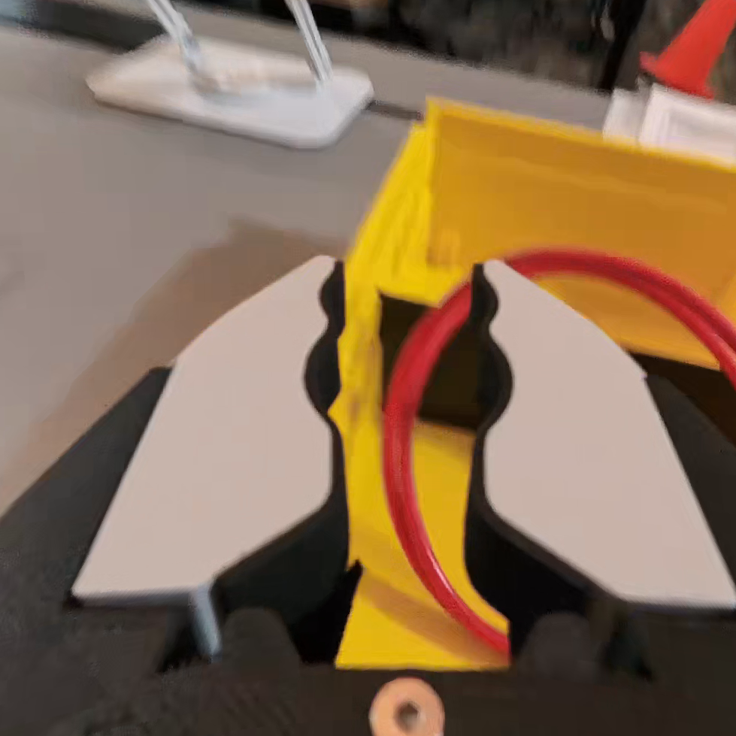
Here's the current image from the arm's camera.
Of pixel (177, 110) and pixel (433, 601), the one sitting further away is pixel (177, 110).
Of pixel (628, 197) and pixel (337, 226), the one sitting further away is pixel (337, 226).
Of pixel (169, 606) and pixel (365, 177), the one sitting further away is pixel (365, 177).
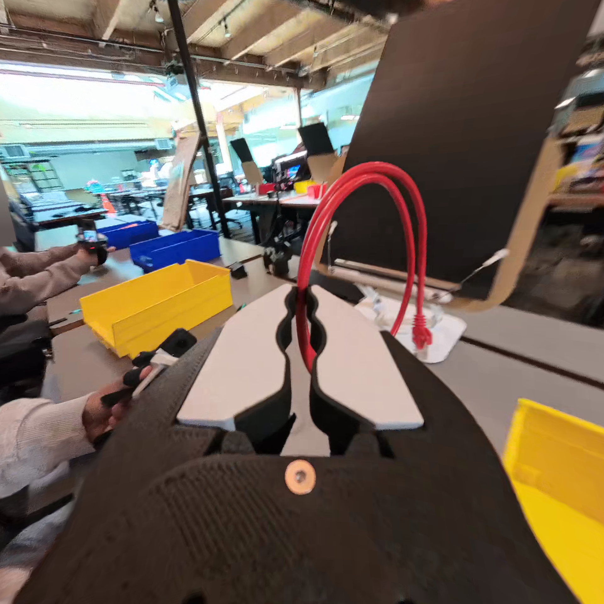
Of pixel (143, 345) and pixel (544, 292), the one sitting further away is pixel (544, 292).
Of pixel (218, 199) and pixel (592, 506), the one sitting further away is pixel (218, 199).
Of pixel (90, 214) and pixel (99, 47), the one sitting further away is pixel (99, 47).
